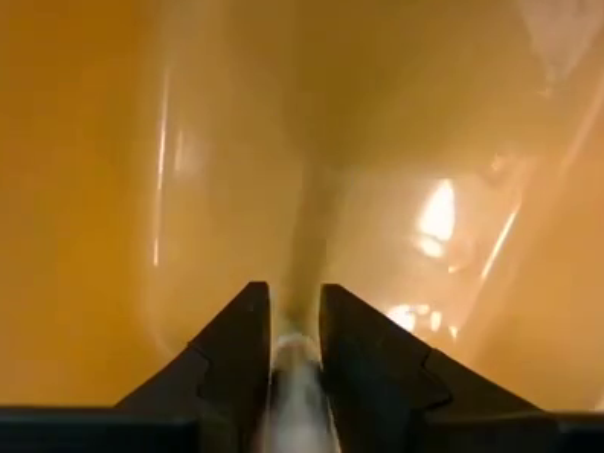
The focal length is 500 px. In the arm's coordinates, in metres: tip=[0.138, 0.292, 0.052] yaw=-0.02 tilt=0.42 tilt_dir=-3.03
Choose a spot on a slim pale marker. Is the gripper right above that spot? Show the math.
Slim pale marker: pixel (296, 401)
Spot straight below the gripper: (352, 232)
Offset right in the picture ≈ 0.006 m (as if seen from straight overhead; perspective puts the point's pixel left of the landing spot)
Offset up in the picture ≈ -0.008 m
Picture right, in the arm's axes = (cos(yaw), sin(yaw)) = (cos(-0.02), sin(-0.02)) = (1.000, -0.020)
Picture up, in the arm's axes = (-sin(yaw), cos(yaw)) = (0.020, 1.000)
Move = offset right × picture right + offset up × picture up = 0.006 × (1.000, -0.020) + (-0.008) × (0.020, 1.000) = (0.006, -0.008) m
New position = tip + move = (0.138, 0.292) + (0.006, -0.008) = (0.144, 0.284) m
Length of the move = √(0.006² + (-0.008)²) = 0.010 m
Lined up (within 0.02 m)? 0.010 < 0.02, so yes
